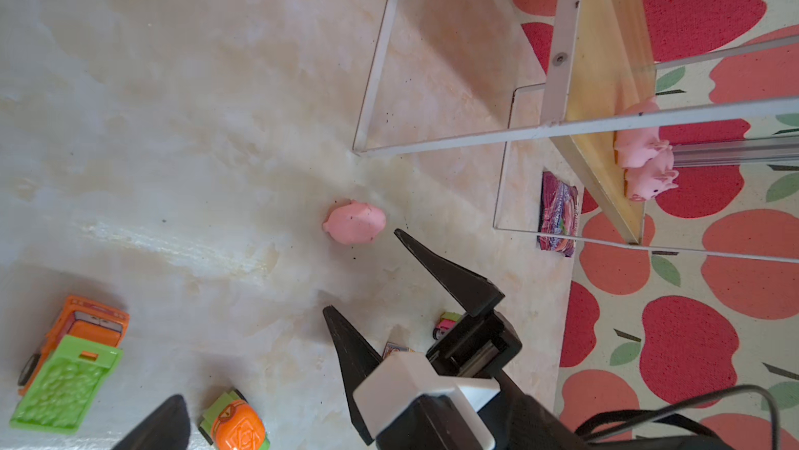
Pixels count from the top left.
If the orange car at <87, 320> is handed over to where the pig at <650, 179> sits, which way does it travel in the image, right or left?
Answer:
right
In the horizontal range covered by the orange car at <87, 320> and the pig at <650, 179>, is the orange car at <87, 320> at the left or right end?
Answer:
left
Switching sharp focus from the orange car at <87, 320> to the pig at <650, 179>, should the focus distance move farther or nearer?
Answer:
farther
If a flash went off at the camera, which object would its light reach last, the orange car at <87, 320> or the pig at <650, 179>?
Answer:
the pig
